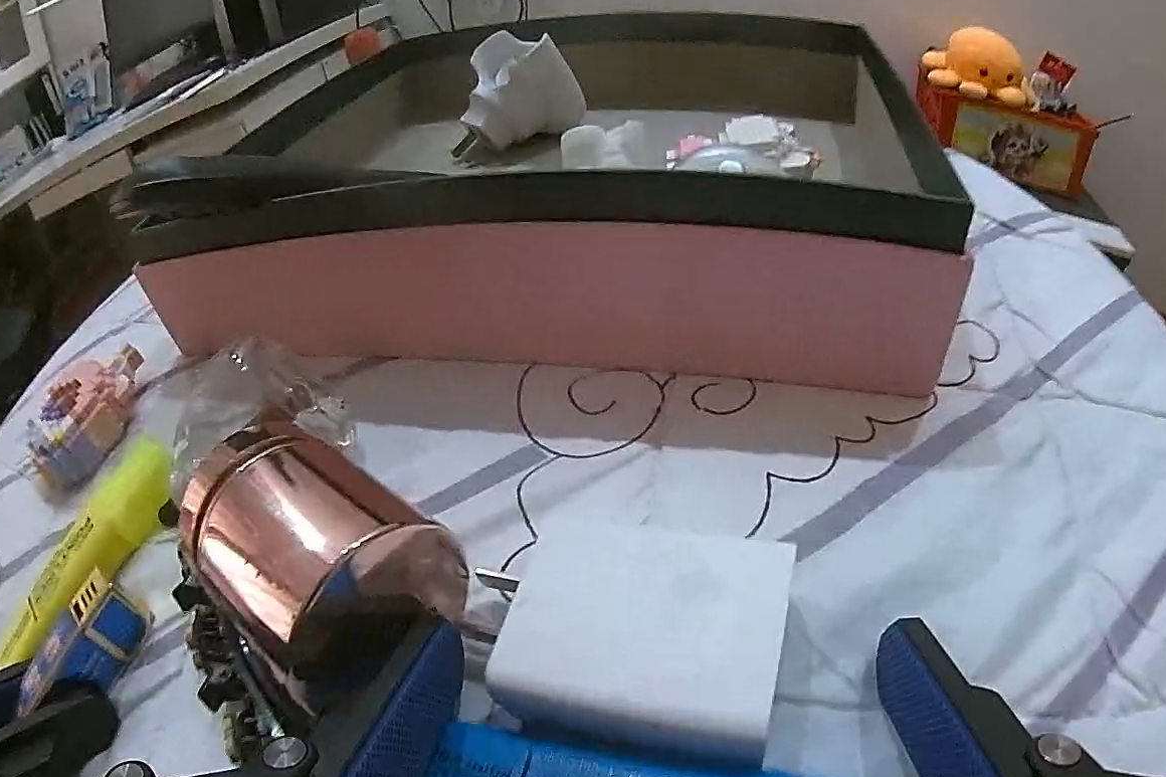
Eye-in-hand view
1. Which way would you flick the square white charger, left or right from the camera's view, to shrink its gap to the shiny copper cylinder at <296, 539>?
Left
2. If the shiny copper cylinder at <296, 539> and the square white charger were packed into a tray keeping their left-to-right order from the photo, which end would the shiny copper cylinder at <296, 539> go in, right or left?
Left
